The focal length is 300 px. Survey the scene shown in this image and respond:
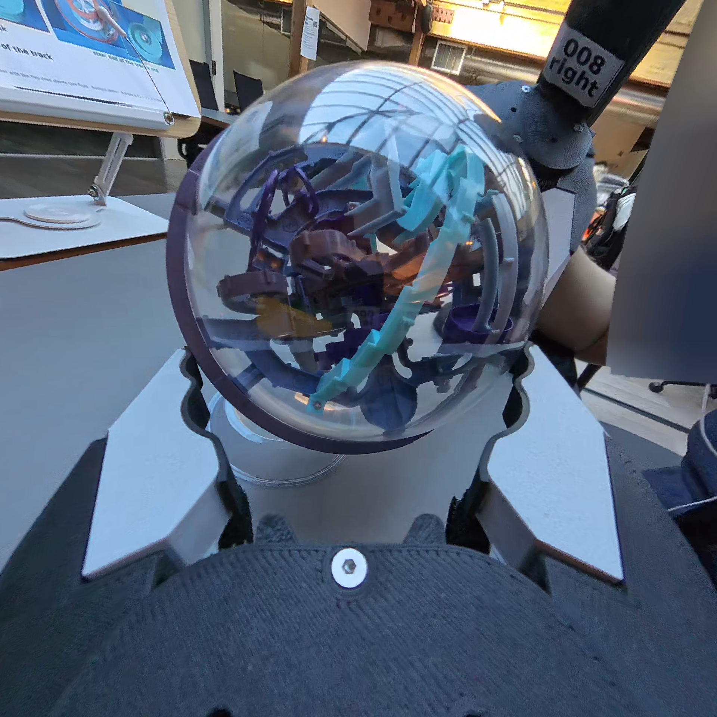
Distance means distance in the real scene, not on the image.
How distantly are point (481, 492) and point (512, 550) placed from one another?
1.2 cm

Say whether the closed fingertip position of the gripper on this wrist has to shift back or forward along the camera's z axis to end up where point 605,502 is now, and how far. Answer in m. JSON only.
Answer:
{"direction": "back", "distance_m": 0.089}

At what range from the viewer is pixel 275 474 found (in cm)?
19.7

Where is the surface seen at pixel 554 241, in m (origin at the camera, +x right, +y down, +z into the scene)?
(0.109, -0.065, 0.166)

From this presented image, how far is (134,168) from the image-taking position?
11.027ft

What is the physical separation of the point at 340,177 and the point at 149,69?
45.4 centimetres

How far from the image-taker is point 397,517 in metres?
0.193

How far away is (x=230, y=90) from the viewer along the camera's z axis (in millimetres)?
4566

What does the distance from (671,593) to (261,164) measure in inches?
5.37

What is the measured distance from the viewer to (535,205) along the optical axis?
103mm

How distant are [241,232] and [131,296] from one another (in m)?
0.286

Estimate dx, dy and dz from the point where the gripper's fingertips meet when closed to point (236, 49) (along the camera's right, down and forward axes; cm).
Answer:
(-178.5, -449.7, 423.9)

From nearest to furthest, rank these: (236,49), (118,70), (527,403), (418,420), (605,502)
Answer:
1. (605,502)
2. (527,403)
3. (418,420)
4. (118,70)
5. (236,49)

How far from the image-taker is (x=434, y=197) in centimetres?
8.8

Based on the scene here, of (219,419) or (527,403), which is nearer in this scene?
(527,403)

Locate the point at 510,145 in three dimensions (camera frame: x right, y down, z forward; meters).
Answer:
(0.050, -0.070, 0.100)

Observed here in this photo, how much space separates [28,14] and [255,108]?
14.97 inches

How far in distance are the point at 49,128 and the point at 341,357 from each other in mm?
5701

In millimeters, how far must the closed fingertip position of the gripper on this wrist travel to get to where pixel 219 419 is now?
134

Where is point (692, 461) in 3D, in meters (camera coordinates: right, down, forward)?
(0.275, 0.085, 0.247)

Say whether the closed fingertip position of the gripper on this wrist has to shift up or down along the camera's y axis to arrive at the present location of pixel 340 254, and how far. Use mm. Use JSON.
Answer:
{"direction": "up", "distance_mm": 18}

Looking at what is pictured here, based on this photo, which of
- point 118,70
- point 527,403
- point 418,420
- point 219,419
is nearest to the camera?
point 527,403

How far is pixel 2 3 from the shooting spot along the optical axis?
9.88 inches

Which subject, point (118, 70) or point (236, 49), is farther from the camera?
point (236, 49)

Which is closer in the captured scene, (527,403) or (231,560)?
(231,560)

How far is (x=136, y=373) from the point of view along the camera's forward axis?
0.234m

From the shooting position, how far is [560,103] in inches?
7.31
